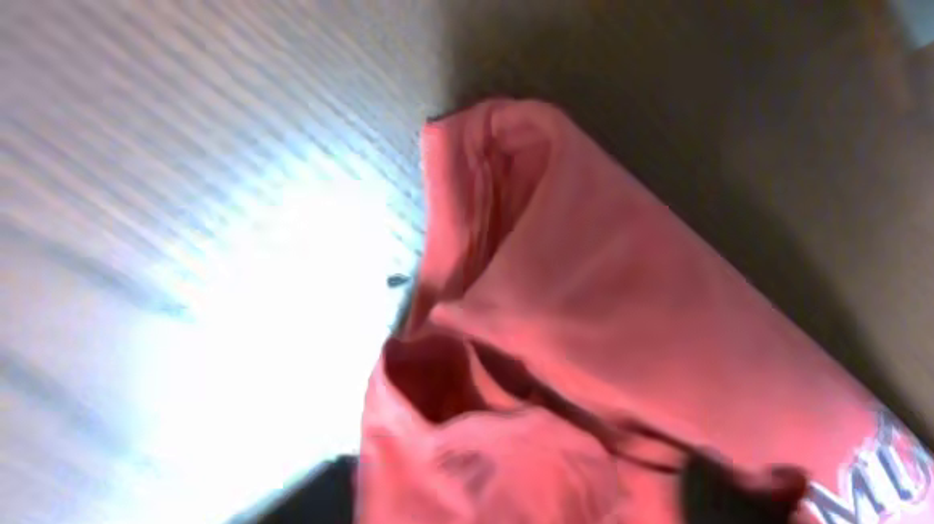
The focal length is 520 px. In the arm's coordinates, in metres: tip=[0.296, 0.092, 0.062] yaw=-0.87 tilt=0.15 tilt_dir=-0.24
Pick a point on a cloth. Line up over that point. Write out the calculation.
Cloth: at (590, 359)
Where the gripper would land: (494, 355)
Error right in the picture ≈ 0.023 m
Error up in the picture ≈ 0.003 m
Picture right, in the arm's axes = (cos(yaw), sin(yaw)) = (cos(-0.87), sin(-0.87)) = (0.645, -0.764)
Picture up, in the arm's axes = (-sin(yaw), cos(yaw)) = (0.764, 0.645)
Move = error right × picture right + error up × picture up = 0.023 × (0.645, -0.764) + 0.003 × (0.764, 0.645) = (0.017, -0.016) m
Goal = tip + move = (0.296, 0.092) + (0.017, -0.016) = (0.313, 0.076) m
Distance to move = √(0.017² + (-0.016)²) = 0.023 m
Lined up already (within 0.02 m)? 0.023 ≥ 0.02, so no
